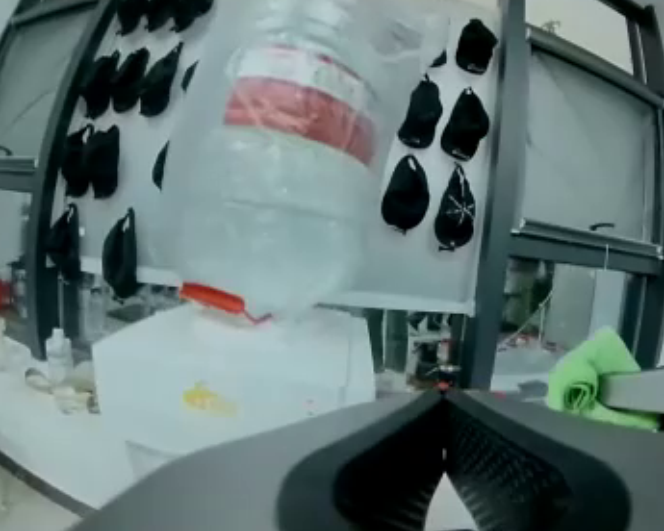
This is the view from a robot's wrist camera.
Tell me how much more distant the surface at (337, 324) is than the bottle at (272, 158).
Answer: 14.5 cm
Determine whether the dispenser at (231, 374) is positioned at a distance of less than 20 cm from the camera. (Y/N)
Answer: N
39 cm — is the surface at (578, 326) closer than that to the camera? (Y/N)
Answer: N
